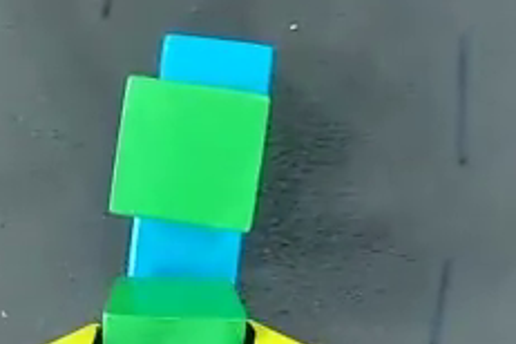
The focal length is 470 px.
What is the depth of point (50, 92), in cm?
15.7
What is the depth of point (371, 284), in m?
0.153
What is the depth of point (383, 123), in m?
0.152
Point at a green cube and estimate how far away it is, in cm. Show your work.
Location: (190, 139)
Edges: (119, 143), (261, 163)
Apparent size = sqrt((261 - 119)^2 + (163 - 143)^2) = 143 px
True size ≈ 3.0 cm
Distance = focal length * true size / apparent size = 470 * 3.0 / 143 = 9.9 cm
